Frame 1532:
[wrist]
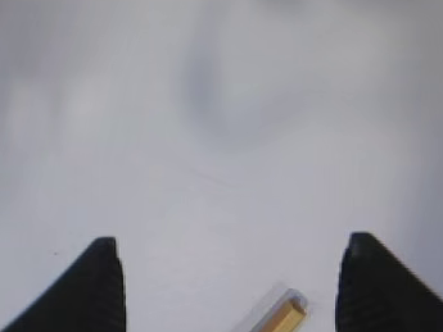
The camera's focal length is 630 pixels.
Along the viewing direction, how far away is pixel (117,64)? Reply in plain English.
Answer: The camera is 299 mm from pixel (117,64).
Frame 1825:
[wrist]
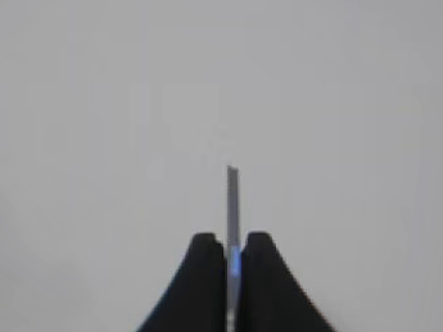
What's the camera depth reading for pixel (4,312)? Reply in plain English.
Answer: Roughly 391 mm.
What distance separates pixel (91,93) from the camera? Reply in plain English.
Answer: About 556 mm.
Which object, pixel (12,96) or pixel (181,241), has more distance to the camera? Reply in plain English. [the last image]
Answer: Pixel (12,96) is further away.
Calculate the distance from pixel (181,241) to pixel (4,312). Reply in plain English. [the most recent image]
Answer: It comes to 118 mm.
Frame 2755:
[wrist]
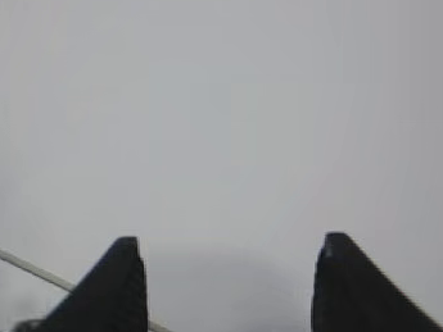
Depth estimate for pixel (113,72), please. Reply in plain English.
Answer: 460 mm or so.
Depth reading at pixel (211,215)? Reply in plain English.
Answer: 386 mm.
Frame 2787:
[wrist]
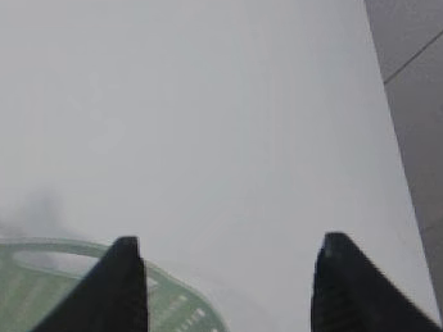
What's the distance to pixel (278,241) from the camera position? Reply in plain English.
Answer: It's roughly 484 mm from the lens.
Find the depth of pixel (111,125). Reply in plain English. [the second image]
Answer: Estimated at 524 mm.
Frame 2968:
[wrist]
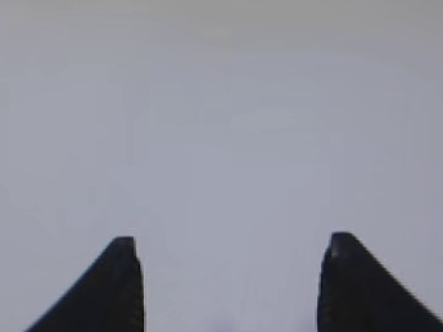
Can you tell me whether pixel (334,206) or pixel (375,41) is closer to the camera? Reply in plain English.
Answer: Pixel (334,206) is nearer the lens.
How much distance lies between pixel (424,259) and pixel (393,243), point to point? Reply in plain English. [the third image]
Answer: Just about 20 mm.
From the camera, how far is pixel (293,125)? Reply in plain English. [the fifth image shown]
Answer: 407 mm, roughly.
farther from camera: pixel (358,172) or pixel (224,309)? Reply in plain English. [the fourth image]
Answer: I'd go with pixel (358,172).
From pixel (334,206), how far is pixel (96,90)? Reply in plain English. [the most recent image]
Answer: Close to 177 mm.
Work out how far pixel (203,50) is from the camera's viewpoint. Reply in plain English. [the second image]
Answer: The camera is 615 mm from pixel (203,50).
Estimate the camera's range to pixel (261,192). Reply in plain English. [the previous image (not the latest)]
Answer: Pixel (261,192) sits about 504 mm away.
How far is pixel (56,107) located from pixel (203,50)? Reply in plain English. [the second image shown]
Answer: That's roughly 158 mm.
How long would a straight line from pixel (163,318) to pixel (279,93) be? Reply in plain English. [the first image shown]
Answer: Straight line: 126 mm.
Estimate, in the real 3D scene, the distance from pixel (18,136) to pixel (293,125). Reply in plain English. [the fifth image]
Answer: Somewhere around 176 mm.
